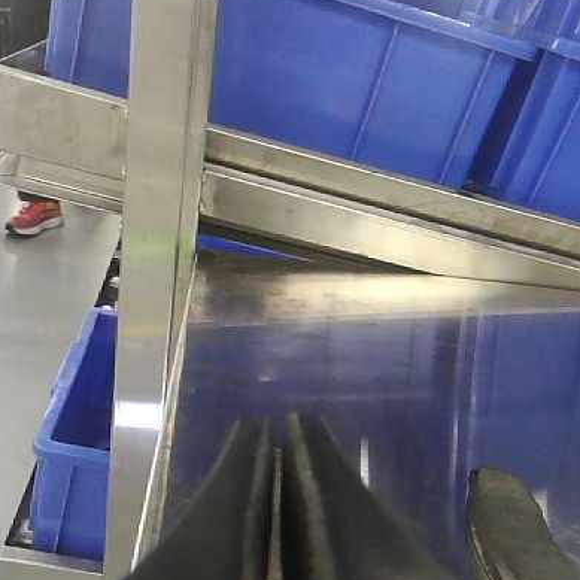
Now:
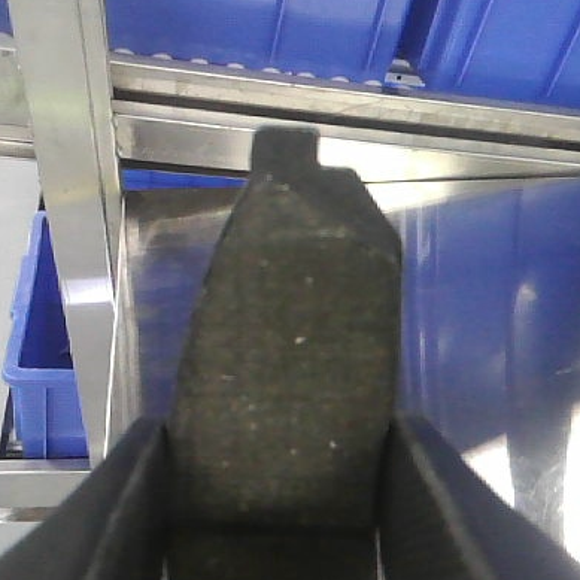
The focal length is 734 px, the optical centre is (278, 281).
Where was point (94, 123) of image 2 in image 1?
[184, 174]
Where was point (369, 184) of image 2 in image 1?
[437, 275]
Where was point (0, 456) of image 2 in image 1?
[8, 543]
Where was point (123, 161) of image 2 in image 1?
[202, 222]
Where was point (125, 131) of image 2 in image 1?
[211, 189]
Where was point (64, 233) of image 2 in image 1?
[133, 282]
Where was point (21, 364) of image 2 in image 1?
[54, 437]
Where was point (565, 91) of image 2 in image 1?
out of view
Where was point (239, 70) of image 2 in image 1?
[323, 154]
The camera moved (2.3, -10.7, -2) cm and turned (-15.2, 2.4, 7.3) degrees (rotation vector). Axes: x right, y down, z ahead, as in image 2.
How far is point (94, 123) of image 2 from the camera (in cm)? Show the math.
Same point in image 1: (184, 174)
Lens distortion: small
Without the rotation = (184, 174) rotated by (15.2, -2.4, -7.3) degrees = (117, -23)
Disparity in y = -23 - 123 = -146 px
Pixels from centre = -23 - 281 = -304 px
Depth = (focal length * move down - pixels from centre * move ahead) / disparity = (734 * (-10.7) - (-304) * (-2)) / (-146) = (-7853.8 - 608) / (-146) = -8461.8 / (-146) = 58.0 cm
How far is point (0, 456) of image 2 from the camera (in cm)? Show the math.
Same point in image 1: (8, 543)
Lens distortion: small
Without the rotation = (8, 543) rotated by (15.2, -2.4, -7.3) degrees = (12, 373)
Disparity in y = 373 - 456 = -83 px
Pixels from centre = 373 - 281 = 92 px
Depth = (focal length * move down - pixels from centre * move ahead) / disparity = (734 * (-10.7) - 92 * (-2)) / (-83) = (-7853.8 - (-184)) / (-83) = -7669.8 / (-83) = 92.4 cm
